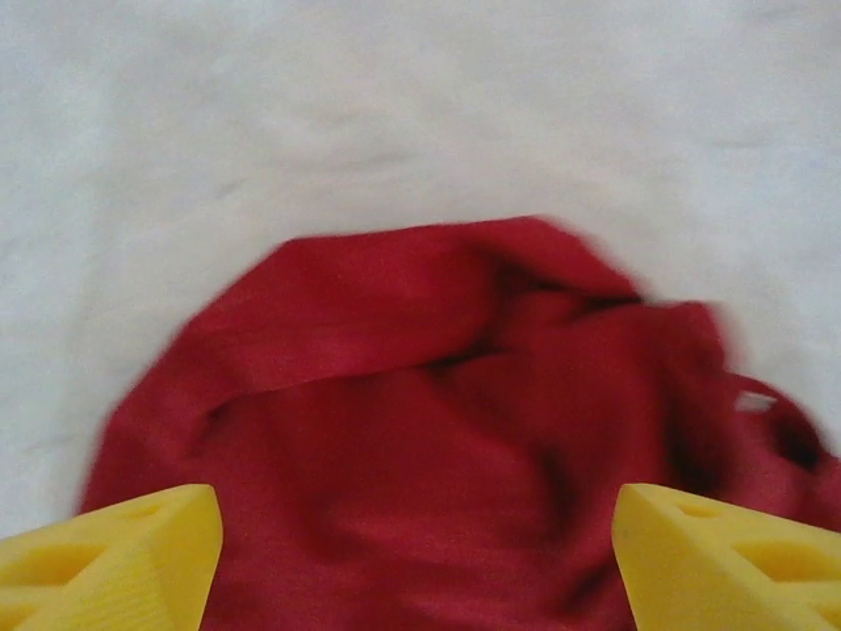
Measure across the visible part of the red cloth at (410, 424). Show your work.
Physical span: about 33.7 cm
Edges: (108, 424), (808, 424)
Apparent span = 808 - 108 = 700 px
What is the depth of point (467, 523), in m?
0.208
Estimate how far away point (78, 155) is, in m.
0.213
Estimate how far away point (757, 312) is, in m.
0.298
